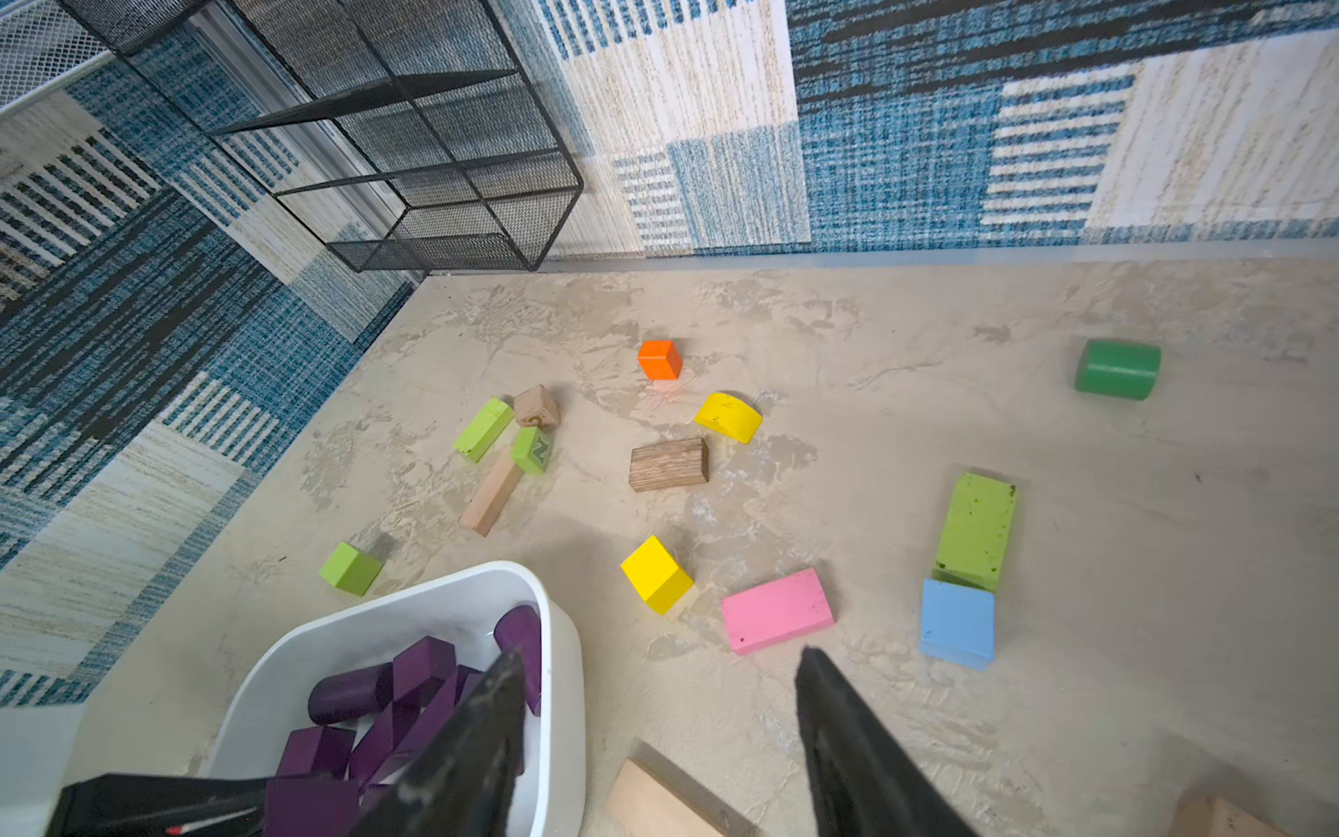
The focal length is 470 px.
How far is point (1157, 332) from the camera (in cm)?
30.3
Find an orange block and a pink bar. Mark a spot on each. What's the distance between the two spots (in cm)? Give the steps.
Orange block: at (657, 356), depth ≈ 41.1 cm
Pink bar: at (778, 612), depth ≈ 27.8 cm
Difference in the image plane ≈ 17.2 cm
Depth difference = 41.1 - 27.8 = 13.3 cm
Distance = √(difference in the image plane² + depth difference²) = √(17.2² + 13.3²) = 21.7 cm
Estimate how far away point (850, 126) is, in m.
0.385
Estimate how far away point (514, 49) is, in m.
0.452
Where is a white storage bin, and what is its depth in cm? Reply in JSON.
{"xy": [453, 608], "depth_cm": 33.9}
